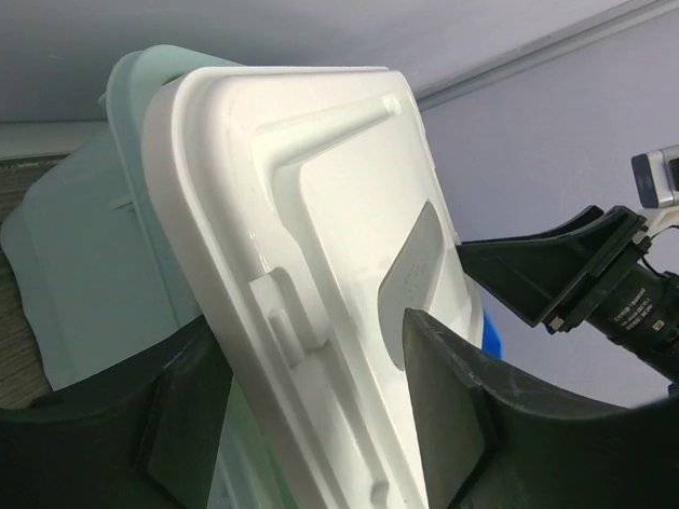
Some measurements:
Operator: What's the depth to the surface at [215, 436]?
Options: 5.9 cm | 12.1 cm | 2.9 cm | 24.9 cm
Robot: 12.1 cm
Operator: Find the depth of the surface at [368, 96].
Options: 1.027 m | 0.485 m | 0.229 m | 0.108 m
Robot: 0.229 m
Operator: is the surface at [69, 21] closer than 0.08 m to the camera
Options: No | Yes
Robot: No
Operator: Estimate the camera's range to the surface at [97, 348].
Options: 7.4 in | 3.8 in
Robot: 7.4 in
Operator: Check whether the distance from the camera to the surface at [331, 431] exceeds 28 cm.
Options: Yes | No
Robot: No
